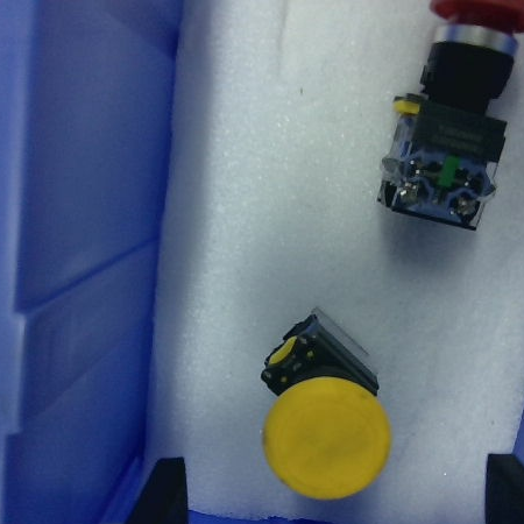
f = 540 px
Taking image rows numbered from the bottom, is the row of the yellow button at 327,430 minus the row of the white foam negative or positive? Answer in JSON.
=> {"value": "negative"}
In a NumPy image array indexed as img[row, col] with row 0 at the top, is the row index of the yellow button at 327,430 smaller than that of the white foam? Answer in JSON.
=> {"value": "no"}
